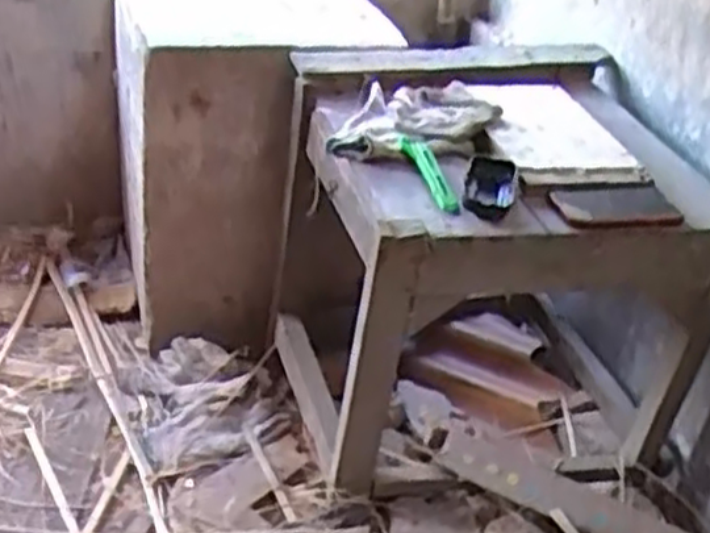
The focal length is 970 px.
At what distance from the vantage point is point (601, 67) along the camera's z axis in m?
1.359

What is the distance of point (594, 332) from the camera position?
5.111 ft

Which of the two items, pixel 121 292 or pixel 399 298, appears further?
pixel 121 292

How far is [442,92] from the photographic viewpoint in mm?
1214

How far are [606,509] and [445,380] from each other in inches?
12.26

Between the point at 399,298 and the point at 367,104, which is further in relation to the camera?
the point at 367,104

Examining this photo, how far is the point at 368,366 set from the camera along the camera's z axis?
109.4cm

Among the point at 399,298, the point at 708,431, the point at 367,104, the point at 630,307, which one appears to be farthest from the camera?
the point at 630,307

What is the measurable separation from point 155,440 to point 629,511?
60.4 centimetres

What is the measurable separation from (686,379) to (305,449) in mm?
491

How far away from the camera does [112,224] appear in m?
1.739

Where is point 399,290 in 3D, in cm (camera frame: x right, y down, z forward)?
(4.5, 2.4, 101.0)

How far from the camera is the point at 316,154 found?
3.814 ft

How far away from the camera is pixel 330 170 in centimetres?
114.6

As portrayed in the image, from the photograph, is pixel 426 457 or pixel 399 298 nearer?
pixel 399 298

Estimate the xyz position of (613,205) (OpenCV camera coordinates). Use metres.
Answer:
(0.278, -0.065, 1.065)

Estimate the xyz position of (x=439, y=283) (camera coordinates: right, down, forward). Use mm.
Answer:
(87, 18, 1016)

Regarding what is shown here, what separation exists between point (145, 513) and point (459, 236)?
0.504 m

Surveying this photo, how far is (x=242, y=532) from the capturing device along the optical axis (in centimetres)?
111.7

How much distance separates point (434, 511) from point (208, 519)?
289 millimetres

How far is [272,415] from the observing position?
1.308m

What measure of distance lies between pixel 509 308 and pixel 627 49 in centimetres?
46.2

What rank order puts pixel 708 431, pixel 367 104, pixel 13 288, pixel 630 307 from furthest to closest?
pixel 13 288
pixel 630 307
pixel 708 431
pixel 367 104
